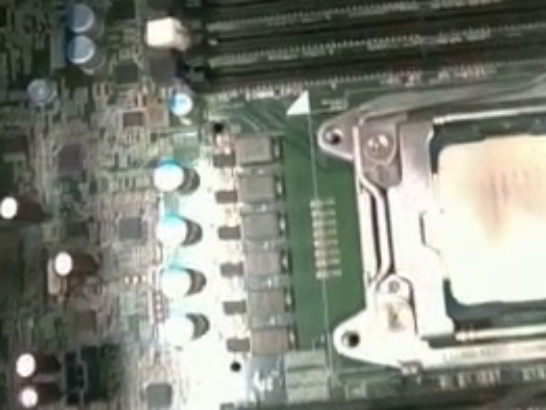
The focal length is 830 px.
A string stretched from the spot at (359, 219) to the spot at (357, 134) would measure 2.4 cm.
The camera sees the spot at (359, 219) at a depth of 22.9 cm.
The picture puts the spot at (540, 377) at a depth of 21.5 cm.
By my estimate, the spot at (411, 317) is 22.1 cm from the camera.
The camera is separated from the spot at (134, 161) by 24.4 cm.
